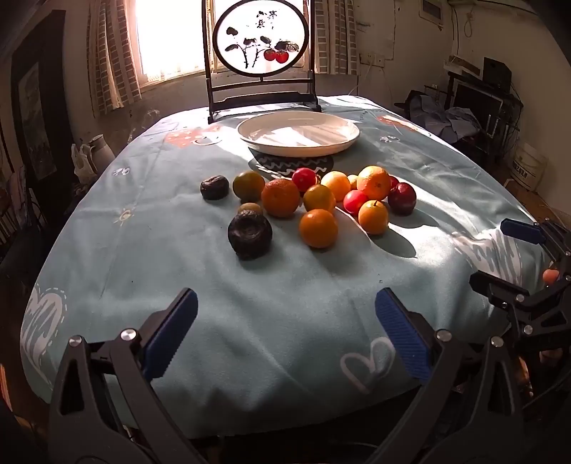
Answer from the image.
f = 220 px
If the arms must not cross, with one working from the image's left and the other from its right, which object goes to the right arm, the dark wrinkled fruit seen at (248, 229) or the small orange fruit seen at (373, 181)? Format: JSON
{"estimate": "the small orange fruit"}
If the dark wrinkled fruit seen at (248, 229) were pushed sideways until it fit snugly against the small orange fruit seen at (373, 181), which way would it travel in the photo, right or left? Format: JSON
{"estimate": "right"}
